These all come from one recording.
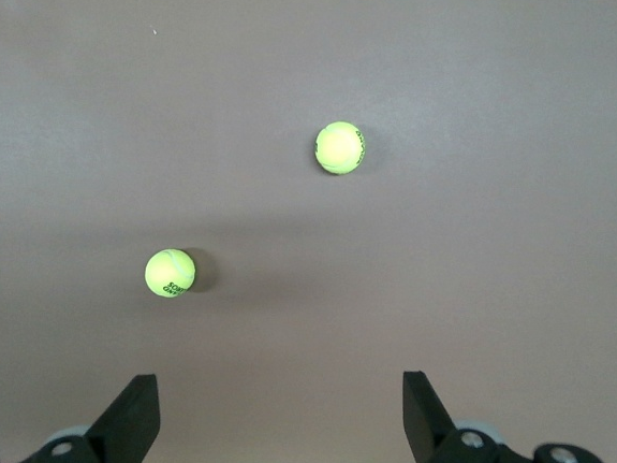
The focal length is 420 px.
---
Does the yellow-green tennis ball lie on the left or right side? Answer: Left
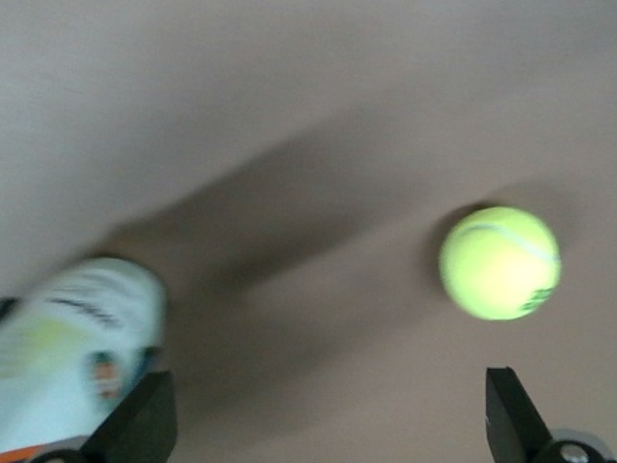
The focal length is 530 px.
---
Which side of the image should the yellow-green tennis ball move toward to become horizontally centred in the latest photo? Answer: Left
